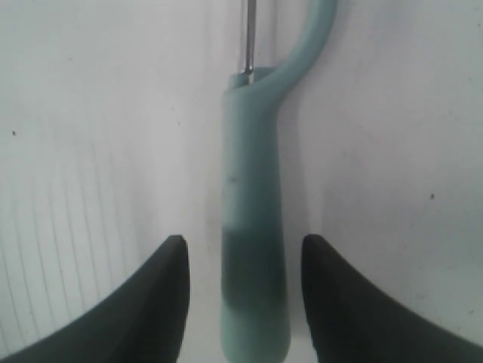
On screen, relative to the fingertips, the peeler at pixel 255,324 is lower.
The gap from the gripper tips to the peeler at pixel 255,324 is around 0.019 meters.
